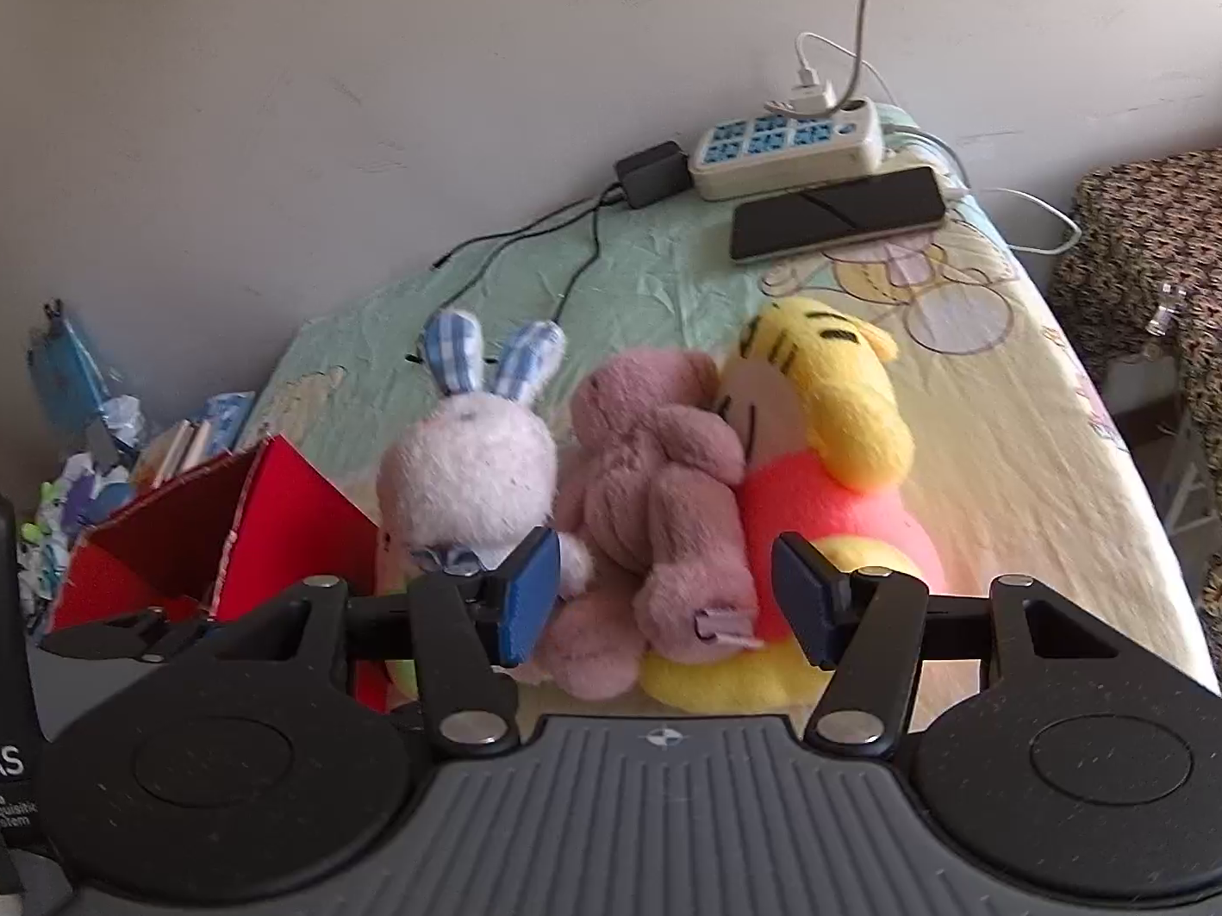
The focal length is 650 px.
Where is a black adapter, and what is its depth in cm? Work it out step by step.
Location: (653, 171)
Edges: (620, 188), (688, 161)
Apparent size = √((688 - 620)² + (188 - 161)²) = 73 px
Physical size ≈ 6.7 cm
Distance from the camera = focal length · physical size / apparent size = 650 · 6.7 / 73 = 59.7 cm
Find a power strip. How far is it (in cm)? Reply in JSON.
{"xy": [787, 158], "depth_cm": 49.5}
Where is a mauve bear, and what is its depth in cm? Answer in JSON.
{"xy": [657, 489], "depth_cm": 23.6}
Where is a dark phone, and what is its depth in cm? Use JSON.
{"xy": [838, 214], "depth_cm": 45.7}
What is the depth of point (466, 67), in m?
0.547
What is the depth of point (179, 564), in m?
0.380
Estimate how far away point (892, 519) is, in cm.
21.0
